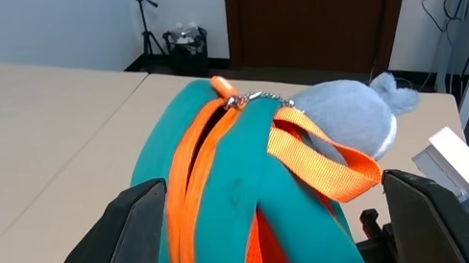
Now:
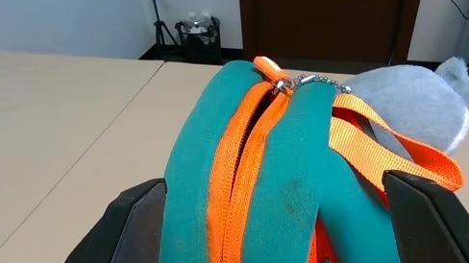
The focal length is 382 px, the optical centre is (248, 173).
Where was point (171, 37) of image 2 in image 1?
[159, 47]
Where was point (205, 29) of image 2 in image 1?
[192, 39]
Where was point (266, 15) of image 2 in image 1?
[252, 26]
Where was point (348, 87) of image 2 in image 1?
[292, 101]
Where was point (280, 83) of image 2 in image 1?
[231, 100]
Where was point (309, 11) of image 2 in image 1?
[294, 22]
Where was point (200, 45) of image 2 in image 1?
[187, 55]
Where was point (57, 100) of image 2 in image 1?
[44, 109]
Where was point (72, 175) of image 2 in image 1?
[58, 180]
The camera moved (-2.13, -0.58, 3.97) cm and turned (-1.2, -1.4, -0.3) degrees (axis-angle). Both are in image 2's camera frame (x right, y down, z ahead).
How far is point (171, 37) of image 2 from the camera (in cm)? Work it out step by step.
Match in image 1: (159, 47)
Lens distortion: small
Without the rotation = (159, 47) rotated by (1.2, 1.4, 0.3) degrees = (169, 38)
Shift in x = 169 - 171 = -2 px, too small to triangulate
Depth by eye ≈ 244.5 cm
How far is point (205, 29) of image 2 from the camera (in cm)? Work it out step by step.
Match in image 1: (192, 39)
Lens distortion: small
Without the rotation = (192, 39) rotated by (1.2, 1.4, 0.3) degrees = (202, 30)
Shift in x = 202 - 205 = -3 px, too small to triangulate
Depth by eye ≈ 226.5 cm
